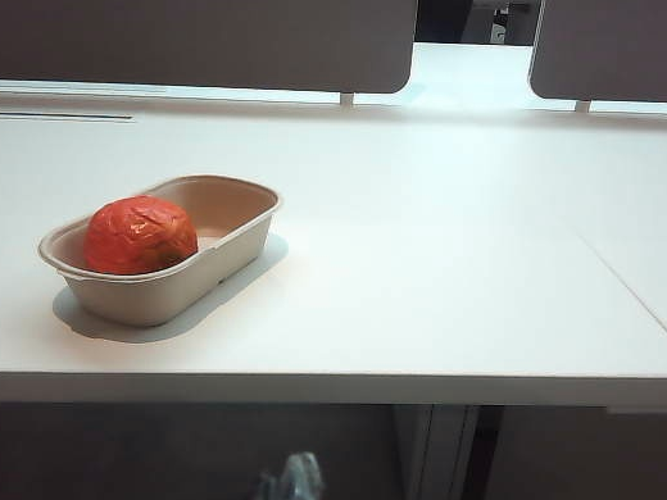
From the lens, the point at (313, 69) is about 94 centimeters away.
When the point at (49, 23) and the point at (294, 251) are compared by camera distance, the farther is the point at (49, 23).
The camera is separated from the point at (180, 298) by 39 centimeters.
